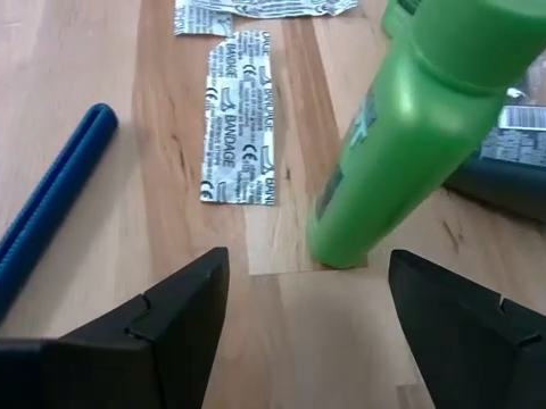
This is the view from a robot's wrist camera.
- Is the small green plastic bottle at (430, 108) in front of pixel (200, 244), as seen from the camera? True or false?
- true
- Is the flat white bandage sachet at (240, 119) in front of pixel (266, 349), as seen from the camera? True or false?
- false
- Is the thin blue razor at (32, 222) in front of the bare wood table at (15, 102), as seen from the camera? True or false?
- true
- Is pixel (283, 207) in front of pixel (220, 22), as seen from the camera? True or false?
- true
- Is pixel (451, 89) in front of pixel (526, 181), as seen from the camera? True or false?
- true
